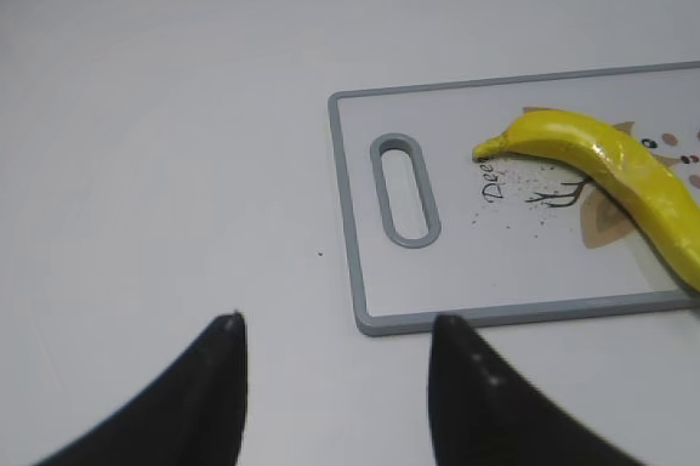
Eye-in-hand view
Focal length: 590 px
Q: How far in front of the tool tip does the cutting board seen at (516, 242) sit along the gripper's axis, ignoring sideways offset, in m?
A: The cutting board seen at (516, 242): 0.278 m.
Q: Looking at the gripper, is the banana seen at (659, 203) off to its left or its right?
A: Pretty sure it's right.
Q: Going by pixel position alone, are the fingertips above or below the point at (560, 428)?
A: The fingertips appear above the point at (560, 428) in the image.
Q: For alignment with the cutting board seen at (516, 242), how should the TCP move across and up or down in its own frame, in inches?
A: Move 5.0 in to the right and 3.9 in down.
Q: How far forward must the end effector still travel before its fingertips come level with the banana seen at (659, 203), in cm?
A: 26.9 cm more.
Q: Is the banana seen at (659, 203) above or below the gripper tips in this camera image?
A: The banana seen at (659, 203) appears above the gripper tips in the camera image.
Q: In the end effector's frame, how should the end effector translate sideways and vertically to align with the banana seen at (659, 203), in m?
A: The in-plane displacement from the gripper axis to the banana seen at (659, 203) amounts to 0.214 m to the right and 0.067 m down.
